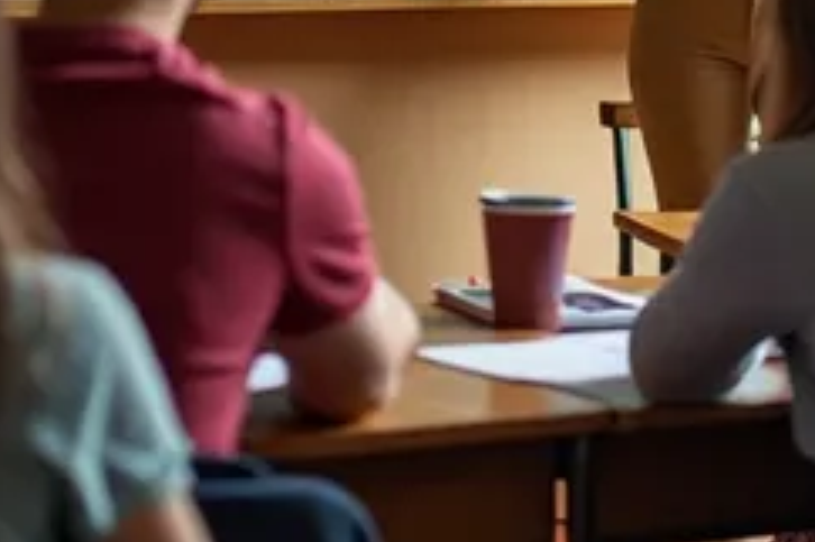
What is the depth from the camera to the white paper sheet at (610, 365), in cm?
289.8
